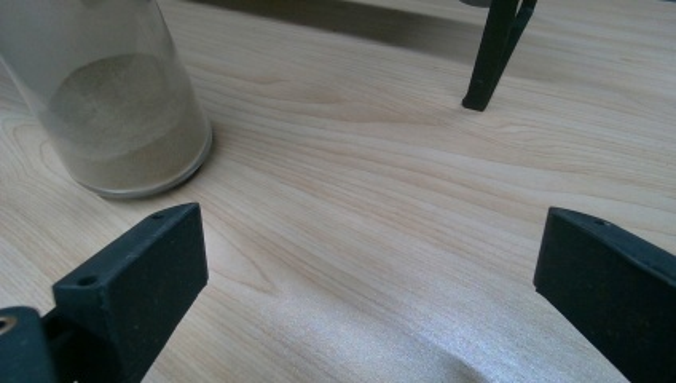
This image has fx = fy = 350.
Would you say the surface at (90, 321) or the surface at (257, 300) is farther from the camera?
=> the surface at (257, 300)
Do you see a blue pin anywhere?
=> no
What is the direct line distance between the surface at (447, 195) and the surface at (255, 122)?
=> 9.7 centimeters
What's the z-distance of the beige jar from the camera?
=> 11.0 centimeters
